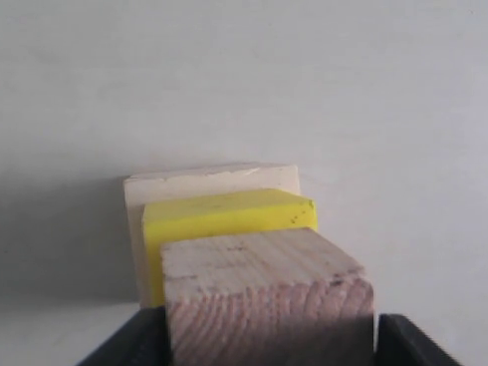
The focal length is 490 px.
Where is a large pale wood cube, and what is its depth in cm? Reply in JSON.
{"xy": [270, 309], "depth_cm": 10.5}
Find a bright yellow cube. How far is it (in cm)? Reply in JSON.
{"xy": [259, 209], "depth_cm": 16.8}
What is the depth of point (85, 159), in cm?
28.2
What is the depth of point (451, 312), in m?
0.346
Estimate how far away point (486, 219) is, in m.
0.342
